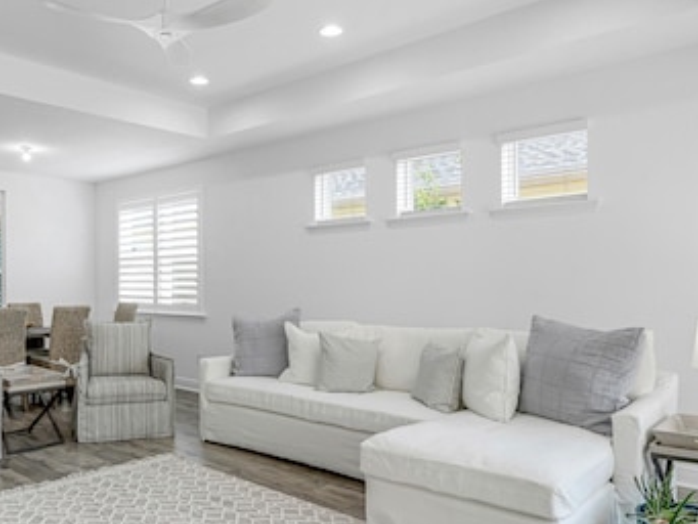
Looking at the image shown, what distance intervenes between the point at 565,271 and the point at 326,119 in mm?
2219

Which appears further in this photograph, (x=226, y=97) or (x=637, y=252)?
(x=226, y=97)

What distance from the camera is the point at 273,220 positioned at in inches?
242

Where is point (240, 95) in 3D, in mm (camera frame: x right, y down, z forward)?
(-982, -1463, 5601)

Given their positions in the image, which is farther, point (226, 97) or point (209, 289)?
point (209, 289)

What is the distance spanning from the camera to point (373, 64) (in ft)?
15.8

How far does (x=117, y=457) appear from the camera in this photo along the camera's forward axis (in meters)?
4.13

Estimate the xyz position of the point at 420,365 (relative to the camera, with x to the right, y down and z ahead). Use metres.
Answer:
(0.42, 0.65, 4.01)

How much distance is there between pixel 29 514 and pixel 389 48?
3785 millimetres

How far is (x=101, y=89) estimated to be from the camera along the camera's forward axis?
501cm

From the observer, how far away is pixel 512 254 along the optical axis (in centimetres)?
474

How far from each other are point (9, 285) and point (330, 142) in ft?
14.8

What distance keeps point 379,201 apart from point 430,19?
62.9 inches

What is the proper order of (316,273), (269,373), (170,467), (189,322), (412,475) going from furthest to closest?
(189,322) > (316,273) > (269,373) > (170,467) > (412,475)

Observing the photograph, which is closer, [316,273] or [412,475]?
[412,475]

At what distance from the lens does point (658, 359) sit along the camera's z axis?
418 cm

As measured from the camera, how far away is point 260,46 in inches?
176

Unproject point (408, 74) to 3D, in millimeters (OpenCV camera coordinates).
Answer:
(373, -1289, 4626)

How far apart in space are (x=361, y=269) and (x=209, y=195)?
2.17m

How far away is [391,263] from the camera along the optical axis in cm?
532

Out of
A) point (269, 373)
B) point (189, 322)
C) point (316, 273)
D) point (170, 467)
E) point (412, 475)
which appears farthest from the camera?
point (189, 322)

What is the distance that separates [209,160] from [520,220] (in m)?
3.46

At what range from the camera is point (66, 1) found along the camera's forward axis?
3.59m
